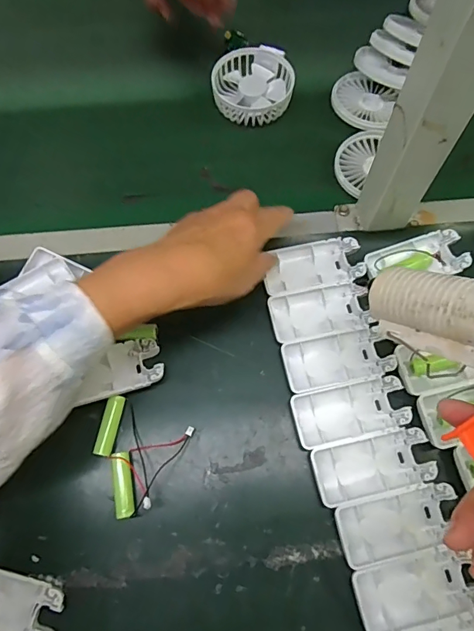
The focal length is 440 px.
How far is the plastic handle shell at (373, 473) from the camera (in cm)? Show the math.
Edge pixels: (313, 472), (426, 440)
Actual size ≈ 9.5 cm
Apparent size = √((426 - 313)² + (472 - 440)²) = 117 px
Distance = focal length · actual size / apparent size = 440 · 9.5 / 117 = 35.7 cm
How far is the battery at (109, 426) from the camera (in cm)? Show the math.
Edge pixels: (117, 395), (101, 457)
Actual size ≈ 5.3 cm
Apparent size = √((117 - 101)² + (457 - 395)²) = 64 px
Distance = focal length · actual size / apparent size = 440 · 5.3 / 64 = 36.4 cm
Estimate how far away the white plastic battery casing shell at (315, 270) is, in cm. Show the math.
Edge pixels: (264, 283), (364, 264)
Actual size ≈ 9.6 cm
Apparent size = √((364 - 264)² + (283 - 264)²) = 102 px
Distance = focal length · actual size / apparent size = 440 · 9.6 / 102 = 41.4 cm
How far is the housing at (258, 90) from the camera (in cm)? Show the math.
Edge pixels: (210, 83), (295, 83)
Actual size ≈ 9.8 cm
Apparent size = 295 - 210 = 85 px
Distance = focal length · actual size / apparent size = 440 · 9.8 / 85 = 50.7 cm
